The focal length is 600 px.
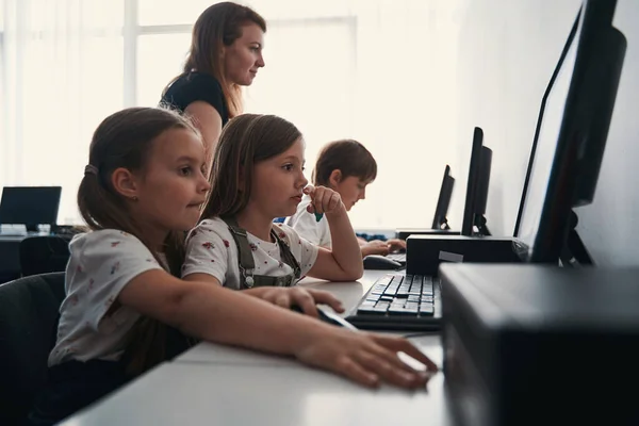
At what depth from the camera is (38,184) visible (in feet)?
14.2

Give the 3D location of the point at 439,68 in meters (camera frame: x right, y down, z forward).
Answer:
(0.77, -0.93, 3.88)

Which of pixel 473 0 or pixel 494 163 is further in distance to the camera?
pixel 473 0

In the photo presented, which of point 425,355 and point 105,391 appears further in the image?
point 105,391

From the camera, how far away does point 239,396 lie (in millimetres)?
494

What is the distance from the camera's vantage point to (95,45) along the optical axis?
169 inches

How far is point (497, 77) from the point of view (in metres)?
2.24

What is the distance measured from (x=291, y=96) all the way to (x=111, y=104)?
135 centimetres

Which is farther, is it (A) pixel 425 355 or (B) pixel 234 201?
(B) pixel 234 201

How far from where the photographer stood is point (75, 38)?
14.1 ft

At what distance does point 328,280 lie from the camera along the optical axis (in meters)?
1.43

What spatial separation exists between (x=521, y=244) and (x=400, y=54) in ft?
10.1

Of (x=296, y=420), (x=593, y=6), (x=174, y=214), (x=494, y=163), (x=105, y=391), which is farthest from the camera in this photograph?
(x=494, y=163)

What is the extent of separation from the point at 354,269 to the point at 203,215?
15.0 inches

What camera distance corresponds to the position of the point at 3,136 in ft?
14.3

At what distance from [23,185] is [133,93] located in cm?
101

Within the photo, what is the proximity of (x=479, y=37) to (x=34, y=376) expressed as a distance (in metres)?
2.50

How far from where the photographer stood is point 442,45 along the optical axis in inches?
152

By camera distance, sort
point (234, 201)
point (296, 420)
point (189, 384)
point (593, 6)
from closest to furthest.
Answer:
point (296, 420), point (189, 384), point (593, 6), point (234, 201)

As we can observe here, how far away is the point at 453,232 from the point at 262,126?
3.87ft

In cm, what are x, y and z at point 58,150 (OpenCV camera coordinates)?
(-188, -45, 432)

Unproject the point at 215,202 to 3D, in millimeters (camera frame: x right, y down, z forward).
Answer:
(-219, -21, 1271)

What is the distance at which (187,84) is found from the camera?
166 cm
